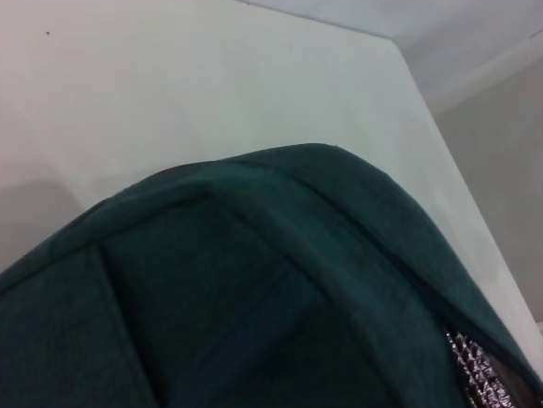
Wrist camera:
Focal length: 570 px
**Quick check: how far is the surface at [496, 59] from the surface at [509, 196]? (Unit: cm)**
Straight line: 44.8 centimeters.

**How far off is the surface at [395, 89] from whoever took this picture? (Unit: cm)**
About 80.2 centimeters from the camera.

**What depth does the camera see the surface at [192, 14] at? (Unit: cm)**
Looks like 51.2 centimeters.

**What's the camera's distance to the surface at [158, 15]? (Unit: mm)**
Estimated at 476 millimeters.

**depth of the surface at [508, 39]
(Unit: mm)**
The camera is 1138 millimeters from the surface at [508, 39].

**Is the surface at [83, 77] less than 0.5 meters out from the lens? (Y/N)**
Y.

